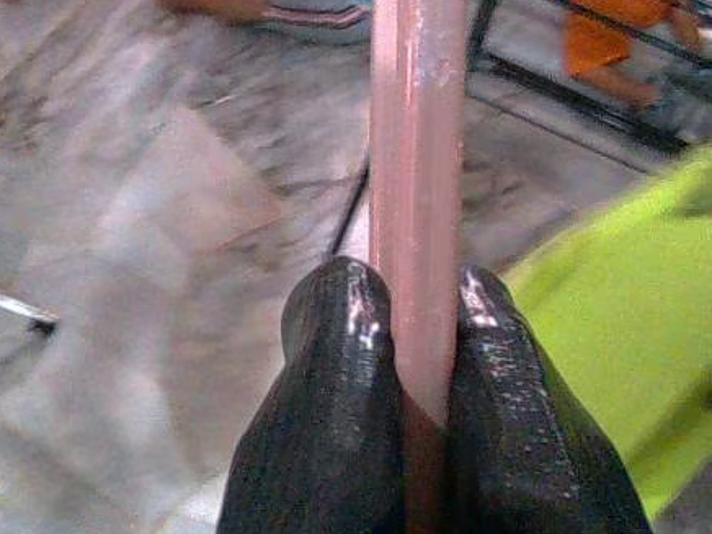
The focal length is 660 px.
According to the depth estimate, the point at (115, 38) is 128 cm from the camera.
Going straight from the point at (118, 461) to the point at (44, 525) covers 10 cm.
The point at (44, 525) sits 74 cm from the camera.
